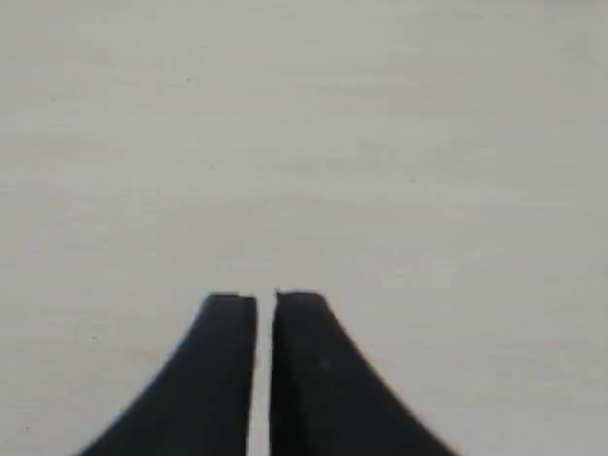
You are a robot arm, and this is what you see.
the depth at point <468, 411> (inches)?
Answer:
13.4 inches.
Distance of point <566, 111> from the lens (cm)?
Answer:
Maybe 53.4 centimetres.
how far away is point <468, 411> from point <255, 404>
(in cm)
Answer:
Straight line: 25.1 centimetres.
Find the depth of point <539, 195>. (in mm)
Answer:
That's 462 millimetres.
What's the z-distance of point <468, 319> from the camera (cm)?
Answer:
Close to 38.1 centimetres.
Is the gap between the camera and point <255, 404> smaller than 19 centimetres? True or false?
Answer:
true
